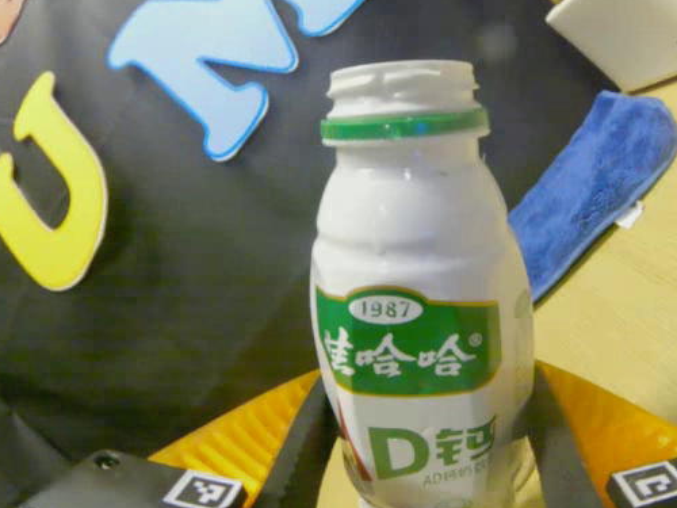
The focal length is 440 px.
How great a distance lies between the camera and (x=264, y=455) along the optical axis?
0.323 feet

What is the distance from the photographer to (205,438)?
0.346ft

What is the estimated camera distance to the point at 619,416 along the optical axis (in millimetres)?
92

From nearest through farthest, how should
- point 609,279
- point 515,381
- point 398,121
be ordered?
point 398,121 < point 515,381 < point 609,279

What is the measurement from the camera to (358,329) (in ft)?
0.309

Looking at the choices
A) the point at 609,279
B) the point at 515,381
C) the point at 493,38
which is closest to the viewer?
the point at 515,381

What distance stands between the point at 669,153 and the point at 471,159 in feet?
1.103

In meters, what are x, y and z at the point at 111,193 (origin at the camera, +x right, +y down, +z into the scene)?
(-0.362, -0.091, 0.614)

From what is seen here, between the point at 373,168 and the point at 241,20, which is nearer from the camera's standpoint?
the point at 373,168

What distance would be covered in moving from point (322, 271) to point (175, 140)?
0.562 metres

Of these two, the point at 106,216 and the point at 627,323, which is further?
the point at 106,216

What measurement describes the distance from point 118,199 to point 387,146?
25.18 inches

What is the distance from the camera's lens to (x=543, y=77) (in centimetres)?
48.2

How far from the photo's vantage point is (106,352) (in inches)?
27.15

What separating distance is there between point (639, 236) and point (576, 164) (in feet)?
0.491

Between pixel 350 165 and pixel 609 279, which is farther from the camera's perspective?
pixel 609 279

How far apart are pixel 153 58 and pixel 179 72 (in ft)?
0.194

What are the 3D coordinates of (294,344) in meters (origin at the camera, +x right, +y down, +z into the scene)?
(-0.067, 0.152, 0.624)

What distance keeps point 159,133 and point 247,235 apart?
21.5 cm

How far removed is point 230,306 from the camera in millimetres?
622

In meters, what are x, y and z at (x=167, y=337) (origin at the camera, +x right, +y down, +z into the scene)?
(-0.280, 0.161, 0.656)

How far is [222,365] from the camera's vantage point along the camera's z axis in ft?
2.137

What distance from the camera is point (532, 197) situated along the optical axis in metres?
0.474
